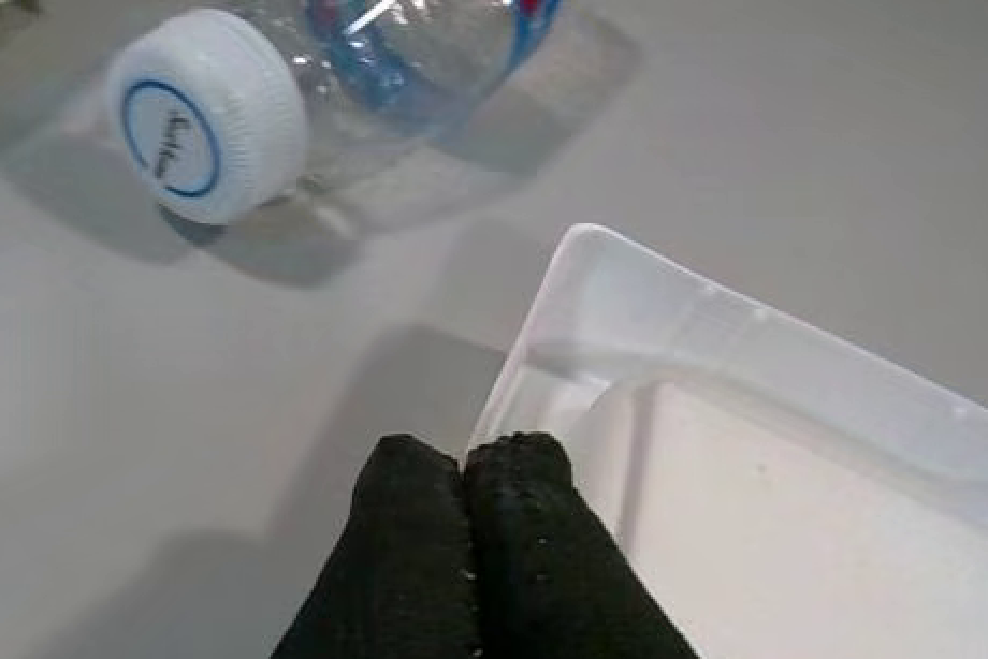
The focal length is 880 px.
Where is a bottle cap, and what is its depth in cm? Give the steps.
Pixel: (211, 123)
Opposite edges: (161, 26), (259, 203)
Size in pixels = √((259 − 161)² + (203 − 26)²) = 202 px
True size ≈ 3.2 cm
Distance = focal length × true size ÷ size in pixels = 880 × 3.2 ÷ 202 = 13.9 cm
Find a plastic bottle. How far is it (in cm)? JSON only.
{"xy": [383, 13], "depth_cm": 16.8}
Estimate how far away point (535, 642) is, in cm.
6.5
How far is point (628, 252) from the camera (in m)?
0.16
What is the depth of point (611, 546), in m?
0.07
